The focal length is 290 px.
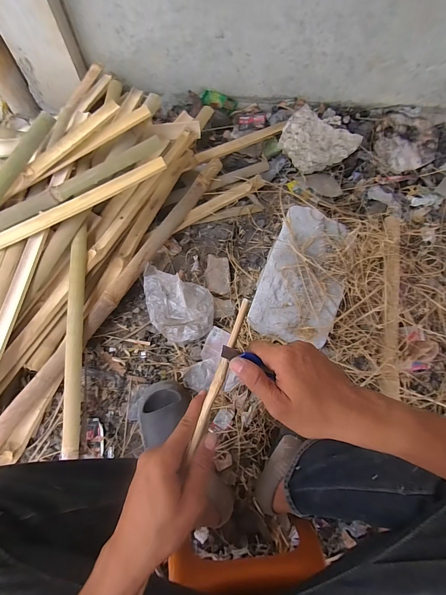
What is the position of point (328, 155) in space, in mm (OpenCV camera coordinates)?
(315, -422, 857)

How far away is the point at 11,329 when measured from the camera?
61.8 centimetres

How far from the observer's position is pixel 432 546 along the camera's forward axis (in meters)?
0.31

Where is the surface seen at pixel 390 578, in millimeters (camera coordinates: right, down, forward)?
(183, 306, 313)

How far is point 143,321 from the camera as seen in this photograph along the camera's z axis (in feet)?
2.44

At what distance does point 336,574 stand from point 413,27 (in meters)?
1.15

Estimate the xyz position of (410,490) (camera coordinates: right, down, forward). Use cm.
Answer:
(24.7, 25.4, 37.9)

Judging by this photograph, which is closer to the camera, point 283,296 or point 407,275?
point 283,296

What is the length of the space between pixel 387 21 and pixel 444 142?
1.409 ft

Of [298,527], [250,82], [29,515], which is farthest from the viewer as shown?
[250,82]

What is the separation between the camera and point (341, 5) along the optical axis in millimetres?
707

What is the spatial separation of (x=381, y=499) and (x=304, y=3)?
42.14 inches

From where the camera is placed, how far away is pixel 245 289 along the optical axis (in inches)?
30.48

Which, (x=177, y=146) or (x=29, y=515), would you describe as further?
(x=177, y=146)

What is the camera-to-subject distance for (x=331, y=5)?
71.2 cm

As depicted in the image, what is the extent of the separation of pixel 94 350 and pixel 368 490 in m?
0.63

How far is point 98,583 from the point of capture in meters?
0.26

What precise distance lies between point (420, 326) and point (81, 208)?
87.0cm

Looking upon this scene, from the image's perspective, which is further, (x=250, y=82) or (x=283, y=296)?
(x=250, y=82)

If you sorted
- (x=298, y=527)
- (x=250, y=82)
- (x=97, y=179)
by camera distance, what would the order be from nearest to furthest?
1. (x=298, y=527)
2. (x=97, y=179)
3. (x=250, y=82)

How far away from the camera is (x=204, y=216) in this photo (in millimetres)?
821

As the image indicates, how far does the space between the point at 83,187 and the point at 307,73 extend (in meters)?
0.73

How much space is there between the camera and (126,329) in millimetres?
739
